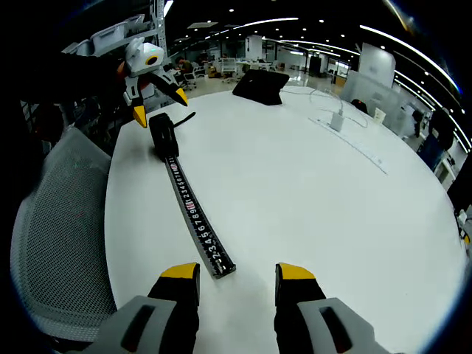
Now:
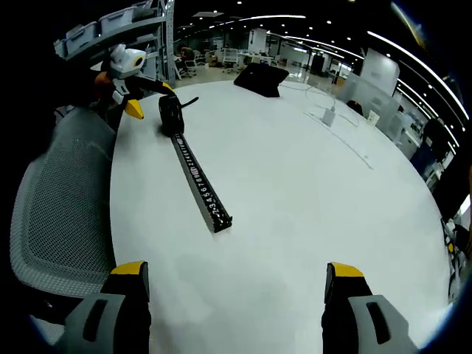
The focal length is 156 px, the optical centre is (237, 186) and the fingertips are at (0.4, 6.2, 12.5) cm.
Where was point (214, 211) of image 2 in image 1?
[214, 255]
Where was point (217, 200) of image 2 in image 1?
[218, 242]
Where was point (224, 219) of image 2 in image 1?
[227, 265]
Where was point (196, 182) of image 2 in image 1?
[192, 219]
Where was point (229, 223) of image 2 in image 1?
[233, 269]
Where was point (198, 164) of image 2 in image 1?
[193, 195]
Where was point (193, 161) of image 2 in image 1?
[189, 191]
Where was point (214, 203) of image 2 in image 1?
[214, 245]
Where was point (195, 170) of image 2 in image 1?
[190, 204]
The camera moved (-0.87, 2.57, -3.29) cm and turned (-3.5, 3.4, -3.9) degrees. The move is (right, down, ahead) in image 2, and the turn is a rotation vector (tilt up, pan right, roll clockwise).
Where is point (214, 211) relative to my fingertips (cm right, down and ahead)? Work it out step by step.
In image 1: (214, 255)
Lens distortion: too large to triangulate
Depth by eye ≈ 19.4 cm
Right of the camera = (x - centre x) × depth / focal length = (214 - 237) × 19.4 / 156 = -2.9 cm
Down from the camera = (y - centre y) × depth / focal length = (211 - 186) × 19.4 / 156 = 3.1 cm
Offset = (right, down, depth) - fingertips = (-2.9, 3.1, 19.4) - (0.4, 6.2, 12.5) = (-3.3, -3.1, 6.9) cm
Would closing now pinch that exact spot? no
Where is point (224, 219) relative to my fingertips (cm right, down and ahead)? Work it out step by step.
In image 1: (227, 265)
Lens distortion: too large to triangulate
Depth by eye ≈ 18.9 cm
Right of the camera = (x - centre x) × depth / focal length = (224 - 237) × 18.9 / 156 = -1.6 cm
Down from the camera = (y - centre y) × depth / focal length = (219 - 186) × 18.9 / 156 = 4.0 cm
Offset = (right, down, depth) - fingertips = (-1.6, 4.0, 18.9) - (0.4, 6.2, 12.5) = (-2.0, -2.2, 6.4) cm
Would closing now pinch that exact spot? no
